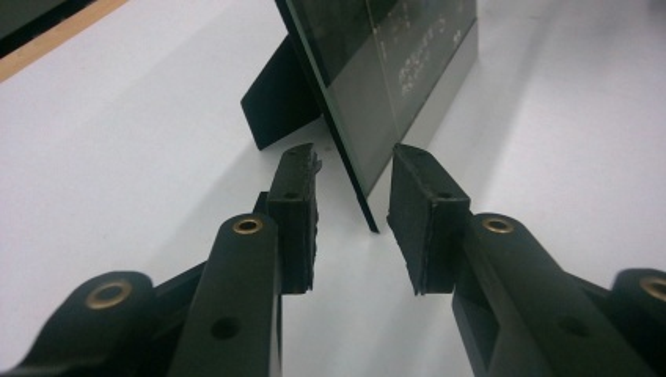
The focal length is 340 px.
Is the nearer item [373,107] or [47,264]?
[373,107]

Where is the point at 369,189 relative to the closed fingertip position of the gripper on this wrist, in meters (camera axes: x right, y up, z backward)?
(0.012, -0.005, -0.052)

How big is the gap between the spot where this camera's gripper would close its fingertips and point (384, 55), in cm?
6.6

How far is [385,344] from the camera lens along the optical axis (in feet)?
0.47

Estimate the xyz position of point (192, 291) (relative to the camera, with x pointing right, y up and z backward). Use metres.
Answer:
(-0.030, -0.022, -0.072)

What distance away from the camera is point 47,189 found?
217mm

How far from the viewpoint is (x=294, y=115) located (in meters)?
0.22

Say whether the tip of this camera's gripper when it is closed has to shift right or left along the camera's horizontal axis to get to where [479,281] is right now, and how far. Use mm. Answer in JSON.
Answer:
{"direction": "right", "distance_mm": 25}

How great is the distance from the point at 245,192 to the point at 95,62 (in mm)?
219

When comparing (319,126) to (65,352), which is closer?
(65,352)

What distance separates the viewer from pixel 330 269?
166 millimetres

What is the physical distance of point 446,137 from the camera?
205 millimetres

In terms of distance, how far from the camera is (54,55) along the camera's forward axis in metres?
0.31

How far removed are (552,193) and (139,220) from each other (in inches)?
8.92

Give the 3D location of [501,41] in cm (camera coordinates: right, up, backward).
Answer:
(12.5, 10.9, -25.1)

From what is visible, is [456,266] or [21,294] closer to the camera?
[456,266]

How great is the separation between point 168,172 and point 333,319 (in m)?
0.14

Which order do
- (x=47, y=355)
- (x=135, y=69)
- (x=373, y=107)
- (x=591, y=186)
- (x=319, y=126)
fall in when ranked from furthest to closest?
(x=135, y=69) > (x=319, y=126) > (x=591, y=186) > (x=373, y=107) > (x=47, y=355)

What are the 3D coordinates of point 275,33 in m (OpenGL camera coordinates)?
(-0.049, 0.133, -0.291)

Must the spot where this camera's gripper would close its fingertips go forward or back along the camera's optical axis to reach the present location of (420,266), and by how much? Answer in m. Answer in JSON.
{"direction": "back", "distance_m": 0.021}

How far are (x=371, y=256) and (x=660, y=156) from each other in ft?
0.54

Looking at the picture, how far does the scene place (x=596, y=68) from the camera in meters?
0.22

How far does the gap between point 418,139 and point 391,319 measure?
0.10m

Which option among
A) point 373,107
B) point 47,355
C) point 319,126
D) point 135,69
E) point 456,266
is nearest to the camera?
point 47,355

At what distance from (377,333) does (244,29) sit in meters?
0.27

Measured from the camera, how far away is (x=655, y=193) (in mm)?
169

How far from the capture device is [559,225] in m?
0.17
